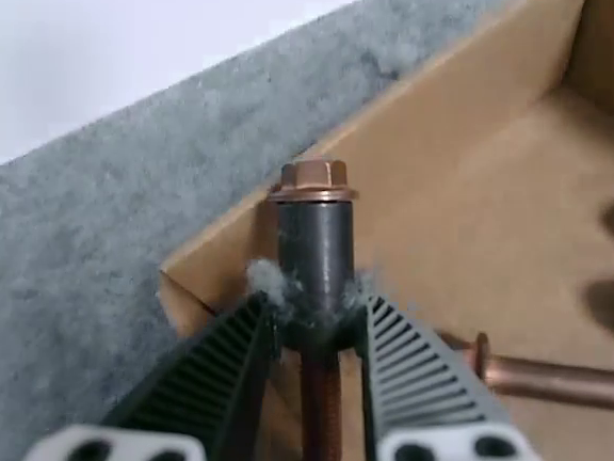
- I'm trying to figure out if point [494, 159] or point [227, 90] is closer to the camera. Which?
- point [494, 159]
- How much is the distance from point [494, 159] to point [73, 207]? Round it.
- ~18 cm
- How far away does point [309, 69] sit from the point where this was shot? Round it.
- ~22 cm
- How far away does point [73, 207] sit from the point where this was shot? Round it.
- ~22 cm
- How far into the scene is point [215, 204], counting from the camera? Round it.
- ~20 cm
